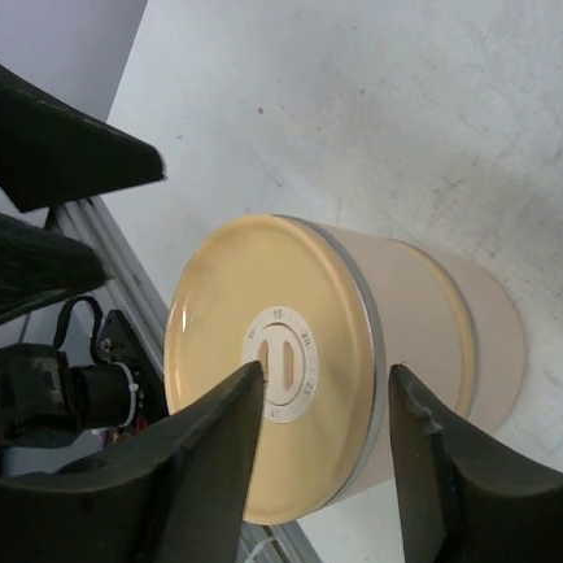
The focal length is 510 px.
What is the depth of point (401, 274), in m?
0.193
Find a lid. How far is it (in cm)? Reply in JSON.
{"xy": [266, 292], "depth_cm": 18.8}
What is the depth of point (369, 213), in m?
0.334
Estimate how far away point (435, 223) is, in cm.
30.1
